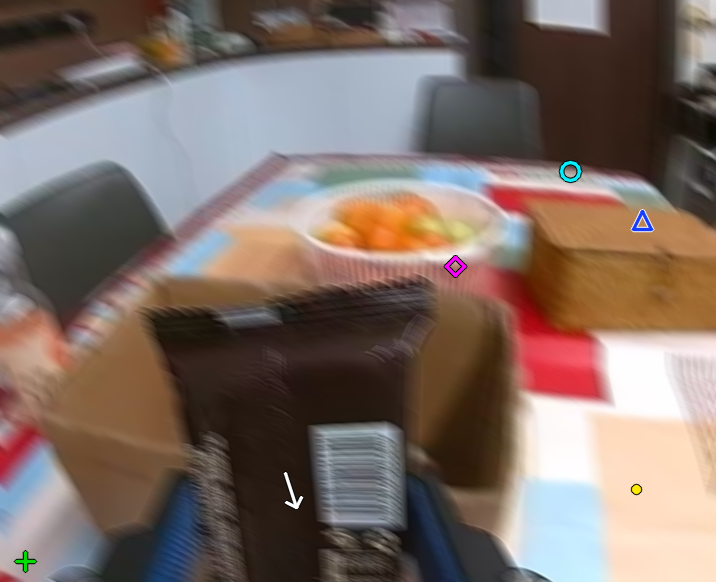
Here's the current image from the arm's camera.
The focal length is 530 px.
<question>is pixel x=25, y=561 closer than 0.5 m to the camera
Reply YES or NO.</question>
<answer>YES.</answer>
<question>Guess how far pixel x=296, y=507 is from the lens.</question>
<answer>0.106 m.</answer>
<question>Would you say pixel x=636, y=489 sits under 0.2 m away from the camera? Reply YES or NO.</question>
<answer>NO.</answer>
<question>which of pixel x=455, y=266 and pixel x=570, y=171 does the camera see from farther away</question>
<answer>Pixel x=570, y=171.</answer>
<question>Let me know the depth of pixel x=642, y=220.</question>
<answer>0.583 m.</answer>
